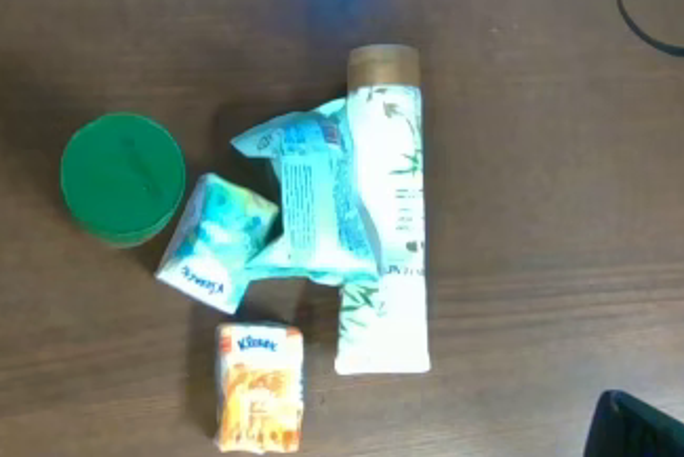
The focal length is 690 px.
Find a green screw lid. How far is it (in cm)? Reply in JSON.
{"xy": [123, 171], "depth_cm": 36.2}
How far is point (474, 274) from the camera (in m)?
0.482
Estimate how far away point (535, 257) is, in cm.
49.4
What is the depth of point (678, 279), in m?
0.515
